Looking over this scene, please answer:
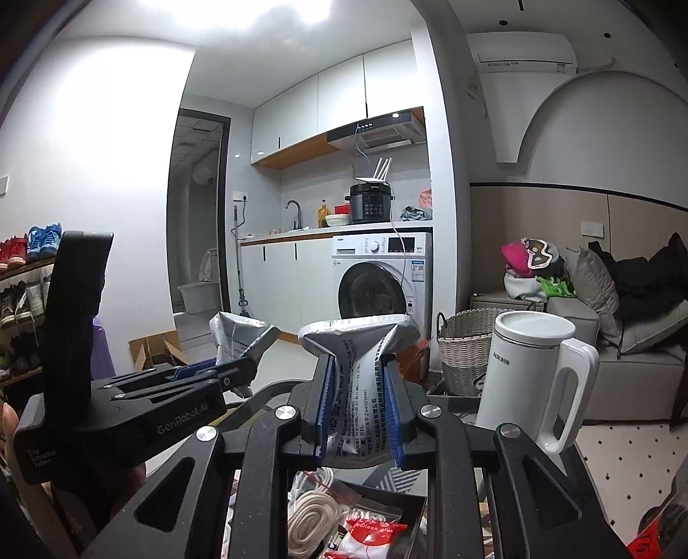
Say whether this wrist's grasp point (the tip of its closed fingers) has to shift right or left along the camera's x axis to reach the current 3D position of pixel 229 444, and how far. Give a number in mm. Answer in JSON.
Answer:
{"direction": "left", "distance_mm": 40}

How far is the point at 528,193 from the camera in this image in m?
1.387

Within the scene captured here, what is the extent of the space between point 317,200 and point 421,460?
2497 mm

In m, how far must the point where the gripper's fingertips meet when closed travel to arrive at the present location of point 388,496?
0.207

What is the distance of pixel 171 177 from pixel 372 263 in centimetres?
196.3

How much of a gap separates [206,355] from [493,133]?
2678 millimetres

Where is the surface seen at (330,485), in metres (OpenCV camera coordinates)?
(-0.028, 0.202, 0.231)

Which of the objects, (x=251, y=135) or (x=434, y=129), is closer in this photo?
(x=434, y=129)

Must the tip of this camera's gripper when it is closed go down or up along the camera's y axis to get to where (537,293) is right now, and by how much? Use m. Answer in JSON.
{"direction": "up", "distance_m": 0.063}

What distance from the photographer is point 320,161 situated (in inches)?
88.57

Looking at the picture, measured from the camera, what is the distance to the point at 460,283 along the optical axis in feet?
4.402

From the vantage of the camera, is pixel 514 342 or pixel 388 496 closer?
pixel 388 496

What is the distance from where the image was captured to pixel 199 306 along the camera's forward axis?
2.424m

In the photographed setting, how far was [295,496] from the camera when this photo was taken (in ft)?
0.681

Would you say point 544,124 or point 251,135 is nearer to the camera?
point 544,124

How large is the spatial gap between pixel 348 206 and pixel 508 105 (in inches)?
56.37

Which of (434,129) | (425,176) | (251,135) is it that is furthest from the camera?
(251,135)

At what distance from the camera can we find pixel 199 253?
215.2 centimetres

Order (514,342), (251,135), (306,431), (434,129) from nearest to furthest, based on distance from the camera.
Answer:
(306,431) < (514,342) < (434,129) < (251,135)

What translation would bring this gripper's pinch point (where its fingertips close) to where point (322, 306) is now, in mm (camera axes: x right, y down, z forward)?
(-243, 26, 1725)

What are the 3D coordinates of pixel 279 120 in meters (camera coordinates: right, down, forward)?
(-0.712, -1.641, 1.963)

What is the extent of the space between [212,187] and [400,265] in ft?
6.602

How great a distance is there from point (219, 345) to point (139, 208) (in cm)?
149.5

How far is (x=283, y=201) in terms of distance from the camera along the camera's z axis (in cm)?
257.9

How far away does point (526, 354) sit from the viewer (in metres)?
0.281

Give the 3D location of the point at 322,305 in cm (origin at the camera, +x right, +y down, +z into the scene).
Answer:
(-23.9, 5.0, 185.2)

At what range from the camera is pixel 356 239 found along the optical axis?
1.507 m
